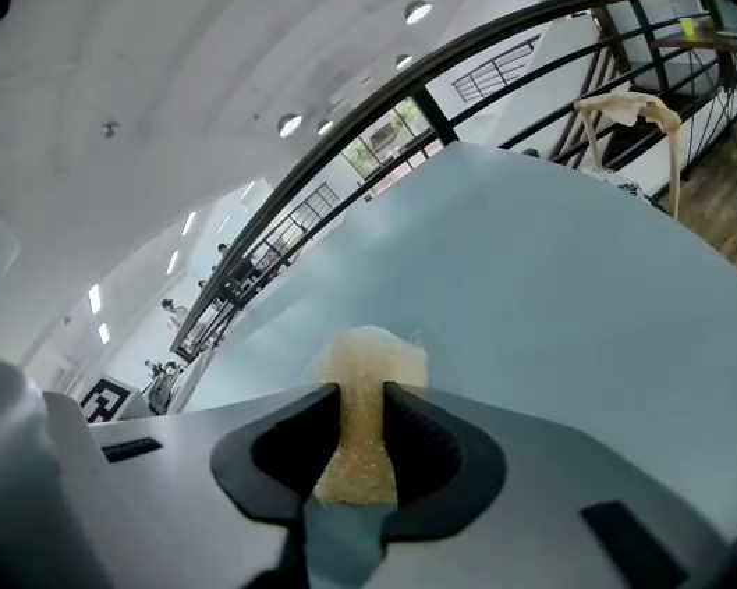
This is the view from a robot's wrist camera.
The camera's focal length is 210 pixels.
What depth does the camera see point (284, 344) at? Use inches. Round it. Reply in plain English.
From where the picture was taken, point (284, 344) is about 15 inches away.
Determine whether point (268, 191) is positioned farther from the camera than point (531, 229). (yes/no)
Yes.
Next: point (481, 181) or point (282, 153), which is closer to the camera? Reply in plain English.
Between point (481, 181) and point (282, 153), the one that comes first in depth is point (481, 181).
